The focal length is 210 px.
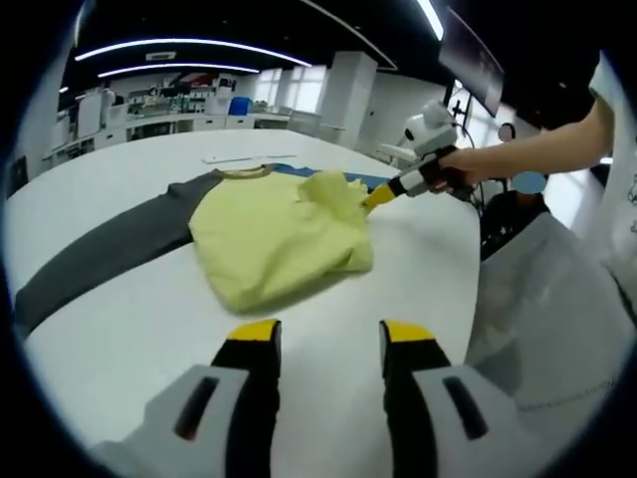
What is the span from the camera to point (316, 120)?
2534mm

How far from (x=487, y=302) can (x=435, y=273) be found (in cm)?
9.5

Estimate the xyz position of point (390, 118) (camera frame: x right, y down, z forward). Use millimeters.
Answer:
(1577, -2927, 4553)

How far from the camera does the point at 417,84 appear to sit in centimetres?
391.6

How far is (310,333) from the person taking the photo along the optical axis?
15.1 cm

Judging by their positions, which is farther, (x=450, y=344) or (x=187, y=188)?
(x=187, y=188)

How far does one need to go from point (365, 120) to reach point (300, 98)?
2.028 metres

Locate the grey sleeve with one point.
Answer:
(99, 253)

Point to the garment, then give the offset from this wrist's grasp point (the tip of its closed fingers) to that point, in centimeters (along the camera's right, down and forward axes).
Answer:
(274, 239), offset (-5.6, -4.5, 10.0)

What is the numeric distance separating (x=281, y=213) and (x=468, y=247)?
36.1 cm

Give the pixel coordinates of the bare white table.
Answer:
(119,339)

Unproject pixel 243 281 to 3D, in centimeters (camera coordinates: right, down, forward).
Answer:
(-6.9, 3.8, 15.8)

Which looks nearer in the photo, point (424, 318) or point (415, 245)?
point (424, 318)

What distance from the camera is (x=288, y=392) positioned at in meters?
0.105

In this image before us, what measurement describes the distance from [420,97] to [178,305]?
570.4 centimetres

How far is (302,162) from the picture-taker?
56.5 cm

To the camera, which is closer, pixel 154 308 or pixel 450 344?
pixel 154 308

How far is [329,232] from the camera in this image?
25.3 cm

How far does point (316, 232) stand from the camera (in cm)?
25.2

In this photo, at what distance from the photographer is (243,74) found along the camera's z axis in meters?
5.194
